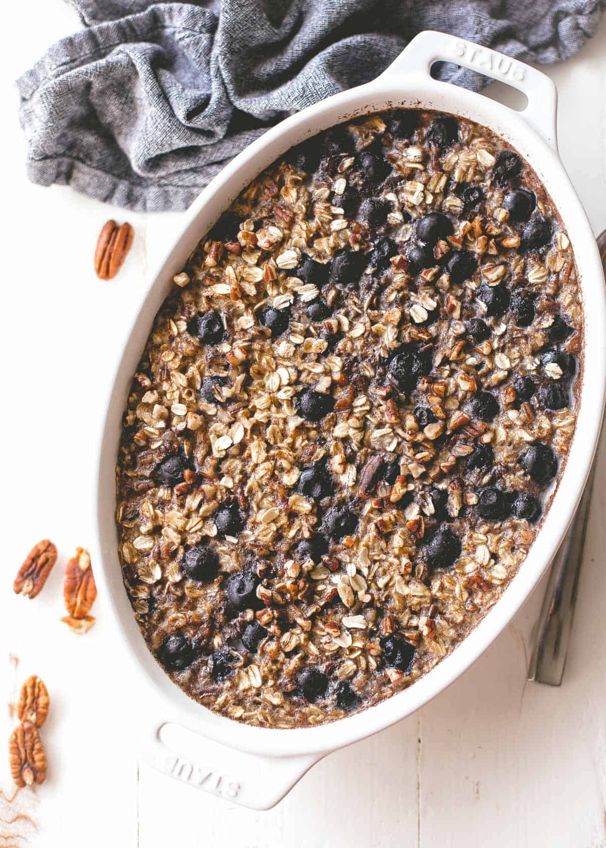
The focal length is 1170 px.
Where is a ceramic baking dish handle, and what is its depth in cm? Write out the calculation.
Location: (221, 765)
Edges: (138, 745), (293, 784)
Apparent size = √((293 - 138)² + (784 - 745)²) = 160 px
True size ≈ 6.7 cm
Distance from the camera = focal length × true size / apparent size = 1170 × 6.7 / 160 = 49.0 cm
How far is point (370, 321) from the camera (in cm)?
50.5
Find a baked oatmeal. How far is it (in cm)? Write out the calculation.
Location: (350, 419)
Edges: (228, 716), (469, 122)
Apparent size = √((469 - 228)² + (716 - 122)²) = 641 px
True size ≈ 27.8 cm
Distance from the camera = focal length × true size / apparent size = 1170 × 27.8 / 641 = 50.7 cm
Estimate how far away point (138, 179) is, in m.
0.58
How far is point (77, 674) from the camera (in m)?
0.58
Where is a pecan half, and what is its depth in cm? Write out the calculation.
Location: (79, 584)
Edges: (78, 617), (80, 548)
Apparent size = √((80 - 78)² + (617 - 548)²) = 69 px
True size ≈ 3.5 cm
Distance from the camera = focal length × true size / apparent size = 1170 × 3.5 / 69 = 59.3 cm
